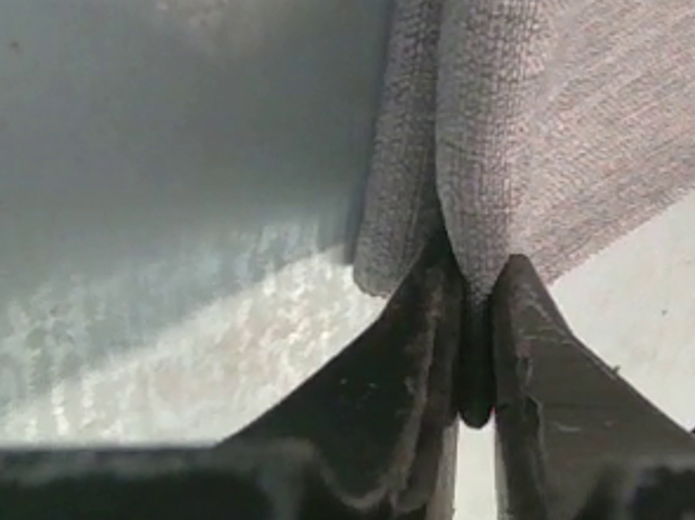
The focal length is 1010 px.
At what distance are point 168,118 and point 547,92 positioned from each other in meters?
0.060

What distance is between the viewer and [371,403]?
0.090 metres

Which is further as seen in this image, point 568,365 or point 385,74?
point 385,74

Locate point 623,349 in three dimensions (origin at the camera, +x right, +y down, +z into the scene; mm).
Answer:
(73, 24, 262)

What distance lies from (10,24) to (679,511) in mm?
82

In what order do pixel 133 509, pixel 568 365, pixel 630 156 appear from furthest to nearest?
pixel 630 156 → pixel 568 365 → pixel 133 509

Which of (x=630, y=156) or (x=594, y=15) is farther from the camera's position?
(x=630, y=156)

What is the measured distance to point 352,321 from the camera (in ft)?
0.545

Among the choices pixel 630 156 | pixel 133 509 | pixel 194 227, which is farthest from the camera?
pixel 630 156

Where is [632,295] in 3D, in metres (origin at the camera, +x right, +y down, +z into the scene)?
(0.070, 0.009, 0.245)

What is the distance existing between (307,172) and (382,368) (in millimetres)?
46

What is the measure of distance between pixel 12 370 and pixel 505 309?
5.7cm

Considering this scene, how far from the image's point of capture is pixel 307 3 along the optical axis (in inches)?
4.66

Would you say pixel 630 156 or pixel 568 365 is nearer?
pixel 568 365

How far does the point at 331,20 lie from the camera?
0.122 meters

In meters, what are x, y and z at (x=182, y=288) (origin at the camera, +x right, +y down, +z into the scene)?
(-0.020, 0.003, 0.134)

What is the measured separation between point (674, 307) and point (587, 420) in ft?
0.669

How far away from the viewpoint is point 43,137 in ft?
0.350

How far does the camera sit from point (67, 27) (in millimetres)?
101

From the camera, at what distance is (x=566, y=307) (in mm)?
221

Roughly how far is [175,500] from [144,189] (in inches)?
3.48

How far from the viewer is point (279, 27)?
118mm

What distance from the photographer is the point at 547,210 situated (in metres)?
0.171
